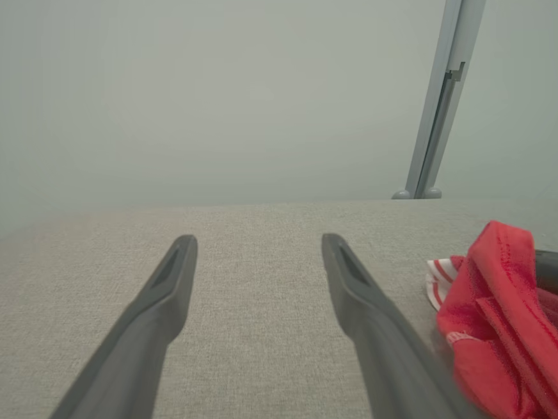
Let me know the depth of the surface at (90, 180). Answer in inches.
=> ~25.3 inches
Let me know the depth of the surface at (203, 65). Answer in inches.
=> ~22.4 inches
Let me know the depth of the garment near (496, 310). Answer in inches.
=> ~6.6 inches
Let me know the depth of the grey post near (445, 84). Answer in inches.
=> ~25.0 inches
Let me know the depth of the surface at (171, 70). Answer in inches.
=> ~22.3 inches
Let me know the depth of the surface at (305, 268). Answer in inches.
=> ~10.9 inches
